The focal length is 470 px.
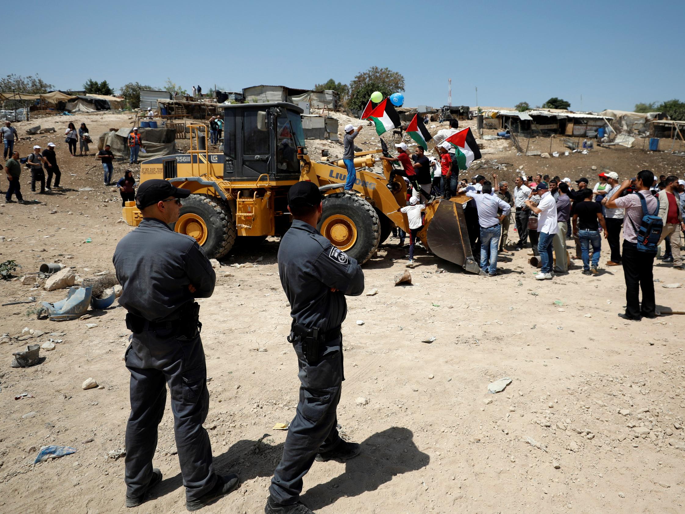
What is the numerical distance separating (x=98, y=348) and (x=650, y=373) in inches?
211

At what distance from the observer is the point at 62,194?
1484cm

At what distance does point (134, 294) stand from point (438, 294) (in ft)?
15.9

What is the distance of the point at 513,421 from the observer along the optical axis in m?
3.43

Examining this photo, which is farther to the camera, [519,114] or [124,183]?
[519,114]

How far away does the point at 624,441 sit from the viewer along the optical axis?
3.20 metres

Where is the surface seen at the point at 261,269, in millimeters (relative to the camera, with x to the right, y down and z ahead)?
(-1441, 215, 8351)

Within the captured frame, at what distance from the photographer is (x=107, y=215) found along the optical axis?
44.4ft

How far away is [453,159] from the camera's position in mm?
9267

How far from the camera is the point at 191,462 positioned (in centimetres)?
265

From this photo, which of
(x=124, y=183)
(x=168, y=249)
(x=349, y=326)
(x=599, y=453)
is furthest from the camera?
(x=124, y=183)

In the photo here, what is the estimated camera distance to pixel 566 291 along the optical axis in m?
6.85

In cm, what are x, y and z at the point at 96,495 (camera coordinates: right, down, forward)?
(-149, 145, 285)

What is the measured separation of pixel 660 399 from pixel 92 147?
70.9 ft

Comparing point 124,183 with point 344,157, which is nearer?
point 344,157

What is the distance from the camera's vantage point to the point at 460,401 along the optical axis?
148 inches

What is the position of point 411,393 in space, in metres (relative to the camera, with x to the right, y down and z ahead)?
(0.58, 1.14, 3.90)

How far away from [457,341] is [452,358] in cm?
47

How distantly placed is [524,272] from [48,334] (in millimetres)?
7031

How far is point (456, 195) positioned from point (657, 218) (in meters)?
4.14

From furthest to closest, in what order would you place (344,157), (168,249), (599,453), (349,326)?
1. (344,157)
2. (349,326)
3. (599,453)
4. (168,249)

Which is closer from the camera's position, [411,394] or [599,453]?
[599,453]

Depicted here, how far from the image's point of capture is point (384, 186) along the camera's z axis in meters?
8.36
